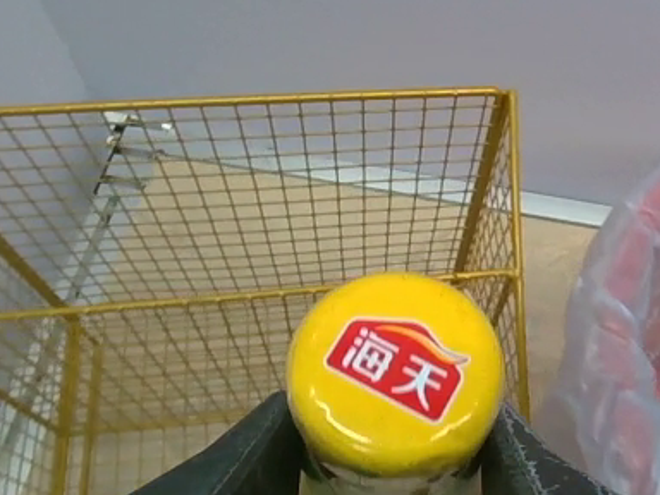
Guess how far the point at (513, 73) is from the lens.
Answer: Roughly 46.5 cm.
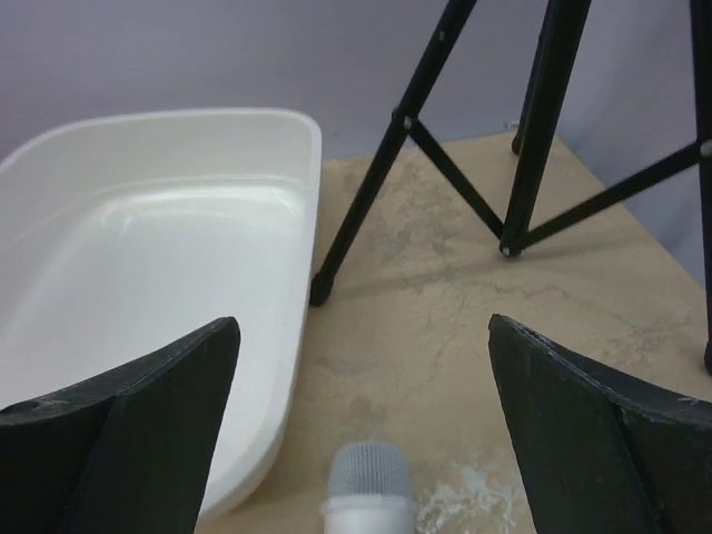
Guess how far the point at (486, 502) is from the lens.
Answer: Roughly 24.3 cm.
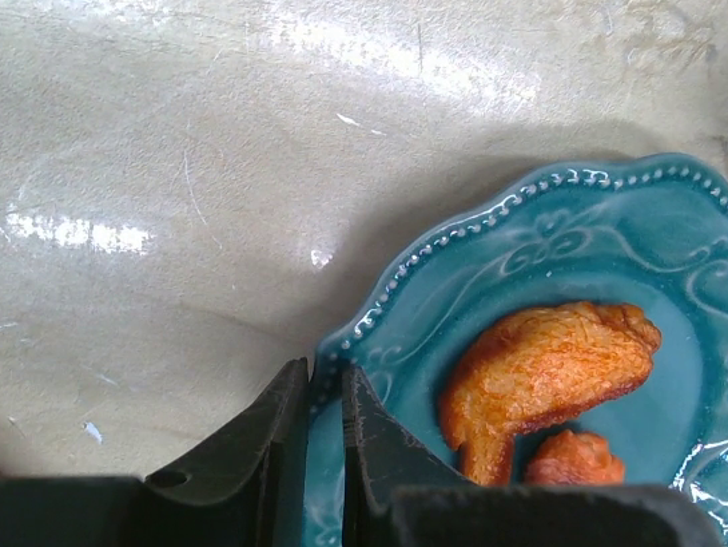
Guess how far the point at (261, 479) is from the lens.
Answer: Roughly 7.4 cm.
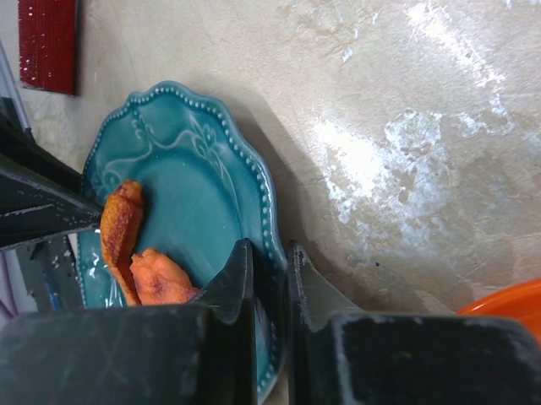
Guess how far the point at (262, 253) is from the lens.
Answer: Roughly 12.4 cm.
